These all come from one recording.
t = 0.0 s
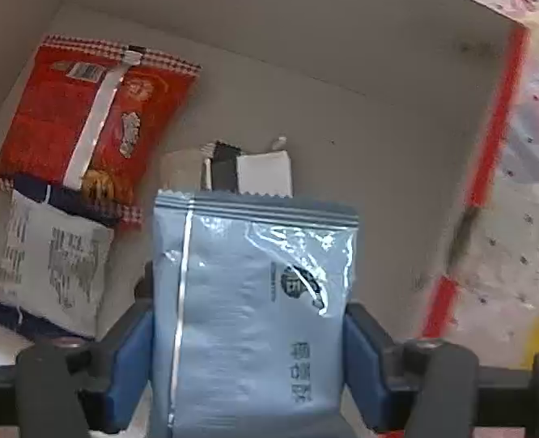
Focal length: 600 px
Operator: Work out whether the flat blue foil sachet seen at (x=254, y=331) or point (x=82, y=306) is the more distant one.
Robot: point (x=82, y=306)
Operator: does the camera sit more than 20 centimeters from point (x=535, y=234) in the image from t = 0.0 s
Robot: yes
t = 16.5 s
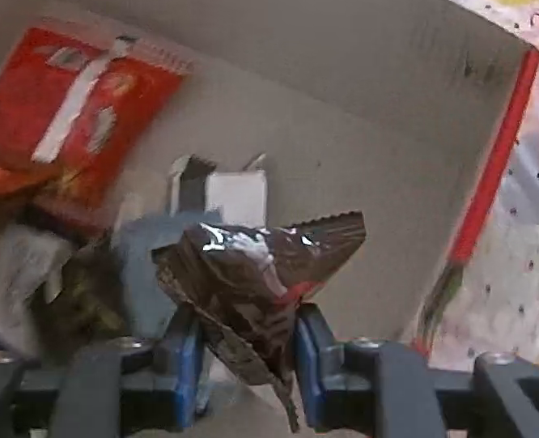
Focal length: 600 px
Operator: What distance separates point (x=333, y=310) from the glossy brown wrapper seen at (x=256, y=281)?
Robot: 15.5 centimeters
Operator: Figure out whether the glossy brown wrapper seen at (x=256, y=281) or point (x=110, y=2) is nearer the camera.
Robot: the glossy brown wrapper seen at (x=256, y=281)
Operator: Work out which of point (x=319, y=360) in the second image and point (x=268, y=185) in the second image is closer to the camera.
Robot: point (x=319, y=360) in the second image
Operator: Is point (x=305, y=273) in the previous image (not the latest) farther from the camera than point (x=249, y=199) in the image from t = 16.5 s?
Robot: no
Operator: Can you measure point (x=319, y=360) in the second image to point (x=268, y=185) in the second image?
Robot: 19.7 centimeters
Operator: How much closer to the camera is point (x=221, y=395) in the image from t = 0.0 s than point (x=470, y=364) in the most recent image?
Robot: 13.9 centimeters
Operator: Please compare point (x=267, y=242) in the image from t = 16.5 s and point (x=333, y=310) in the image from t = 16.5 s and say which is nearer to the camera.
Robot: point (x=267, y=242) in the image from t = 16.5 s
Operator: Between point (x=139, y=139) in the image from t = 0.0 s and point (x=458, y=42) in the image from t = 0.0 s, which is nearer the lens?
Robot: point (x=458, y=42) in the image from t = 0.0 s
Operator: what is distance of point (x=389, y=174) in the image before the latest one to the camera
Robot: 32.4 centimeters
